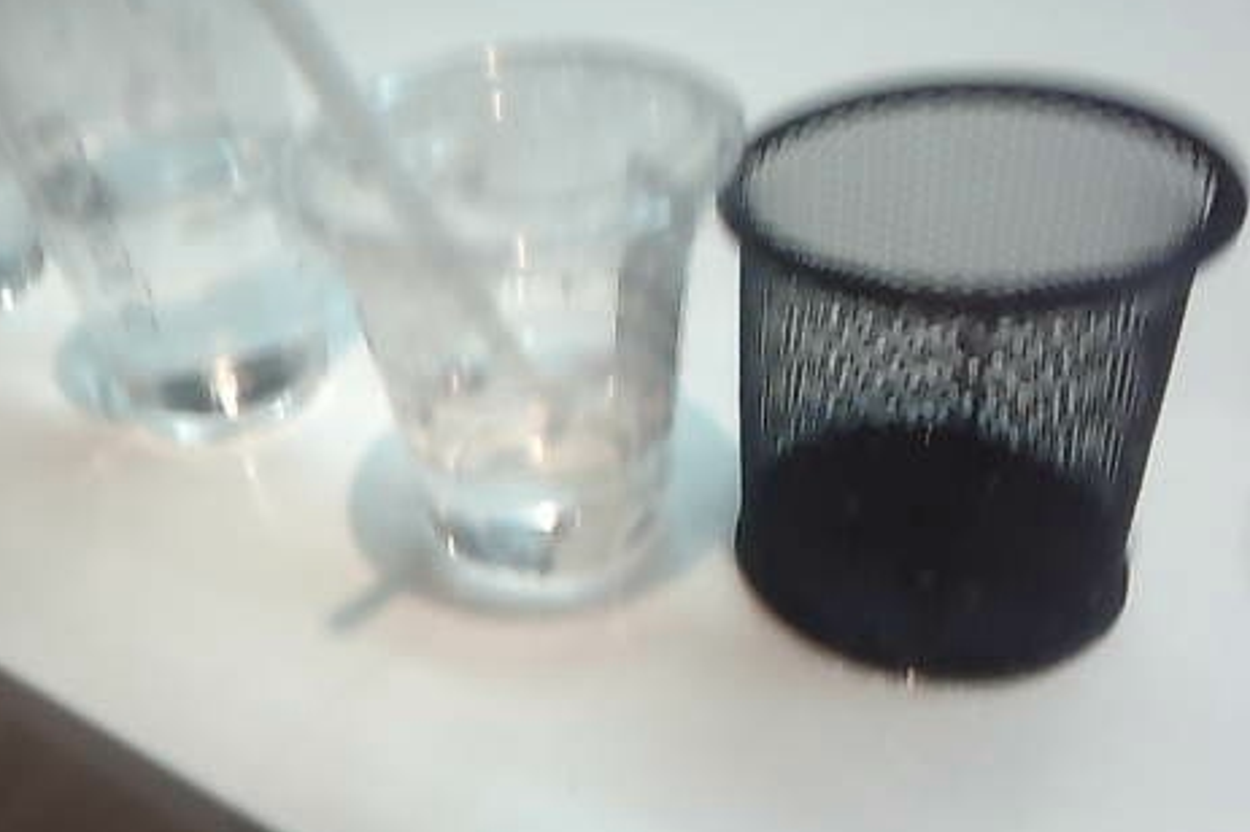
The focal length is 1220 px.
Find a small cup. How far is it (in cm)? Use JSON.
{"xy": [568, 163], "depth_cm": 24.9}
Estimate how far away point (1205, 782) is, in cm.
22.9
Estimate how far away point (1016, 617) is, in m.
0.25
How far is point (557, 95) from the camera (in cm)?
26.5
